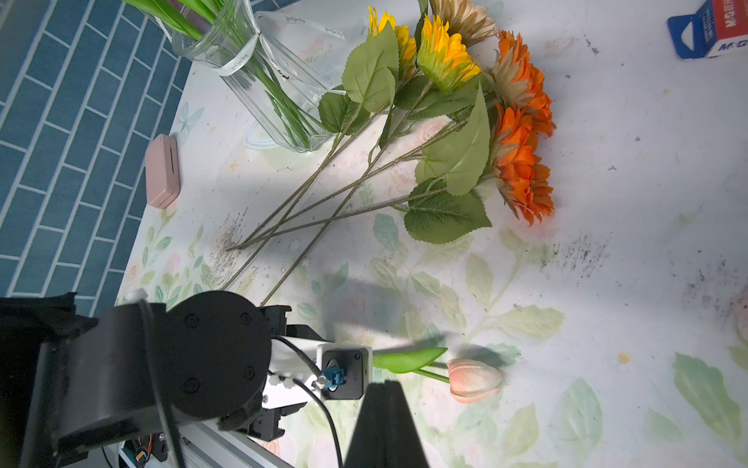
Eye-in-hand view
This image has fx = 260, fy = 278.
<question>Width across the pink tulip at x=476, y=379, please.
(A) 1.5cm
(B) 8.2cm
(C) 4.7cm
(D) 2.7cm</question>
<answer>C</answer>
